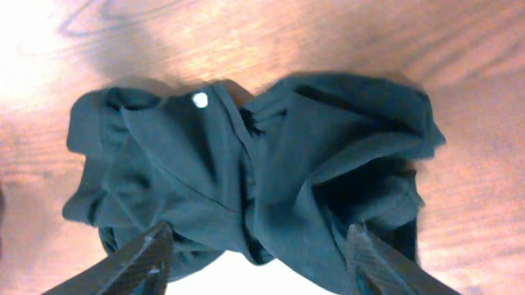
end effector to the dark fabric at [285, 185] axial:
5 inches
the dark fabric side relative to gripper (left/right):
Right
